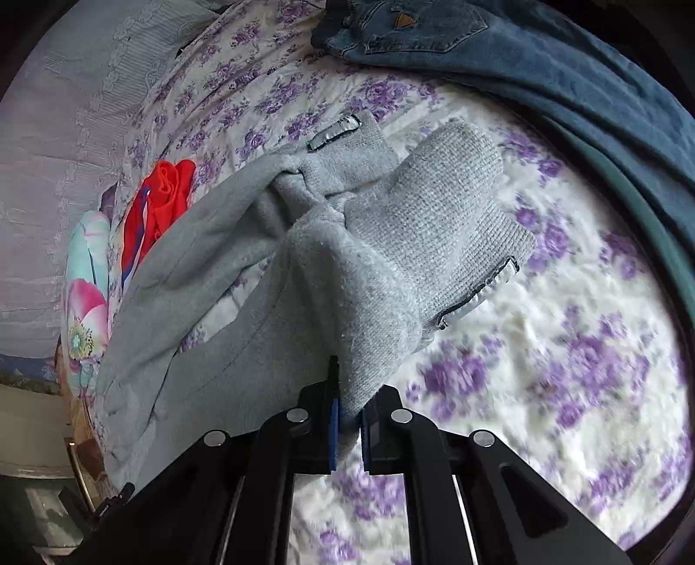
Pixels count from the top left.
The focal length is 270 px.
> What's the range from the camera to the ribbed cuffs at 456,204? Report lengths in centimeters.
8.5
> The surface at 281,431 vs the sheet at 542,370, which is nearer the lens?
surface at 281,431
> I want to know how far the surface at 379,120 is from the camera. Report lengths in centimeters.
20.0
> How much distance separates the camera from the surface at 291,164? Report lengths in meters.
0.163
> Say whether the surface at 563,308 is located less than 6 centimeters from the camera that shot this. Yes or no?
No
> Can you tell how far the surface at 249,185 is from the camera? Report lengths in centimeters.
17.0
